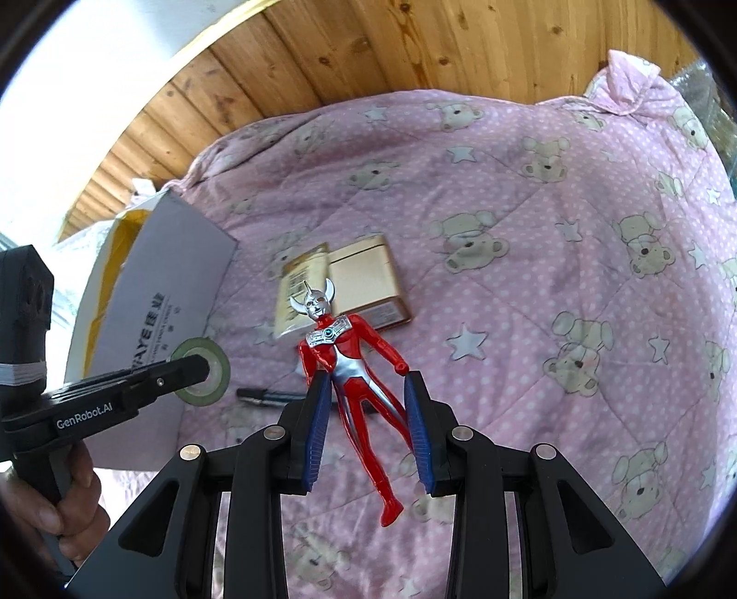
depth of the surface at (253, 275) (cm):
29
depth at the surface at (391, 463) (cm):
17
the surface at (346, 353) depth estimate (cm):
12
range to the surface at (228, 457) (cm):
7
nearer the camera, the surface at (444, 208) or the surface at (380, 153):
surface at (444, 208)
